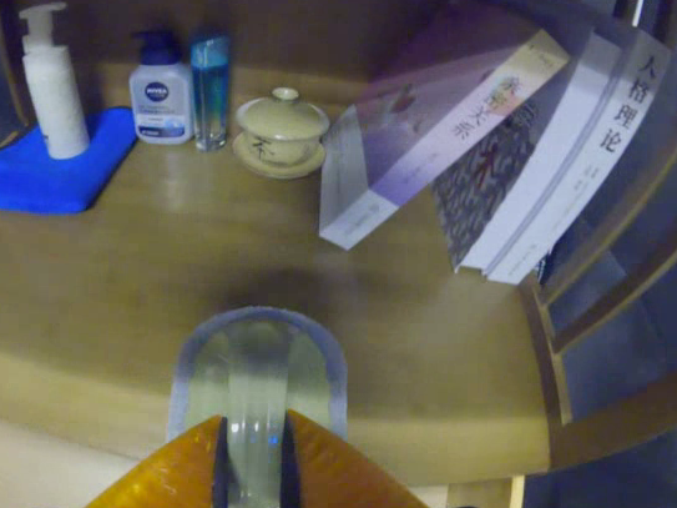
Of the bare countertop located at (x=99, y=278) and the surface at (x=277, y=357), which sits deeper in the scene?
the bare countertop located at (x=99, y=278)

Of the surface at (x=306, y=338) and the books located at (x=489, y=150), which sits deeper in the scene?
the books located at (x=489, y=150)

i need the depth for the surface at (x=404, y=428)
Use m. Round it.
around 0.23 m

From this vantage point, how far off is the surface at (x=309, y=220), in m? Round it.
around 0.34 m

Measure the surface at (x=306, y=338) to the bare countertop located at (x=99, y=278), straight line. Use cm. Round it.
around 18 cm

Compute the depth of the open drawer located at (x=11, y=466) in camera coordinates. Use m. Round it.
around 0.22 m

